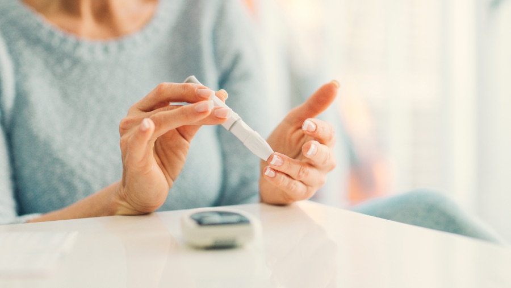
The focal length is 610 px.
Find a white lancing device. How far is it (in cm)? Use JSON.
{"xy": [241, 130], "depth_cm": 53.8}
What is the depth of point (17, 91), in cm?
73.9
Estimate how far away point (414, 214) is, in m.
0.684
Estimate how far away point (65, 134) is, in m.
0.744
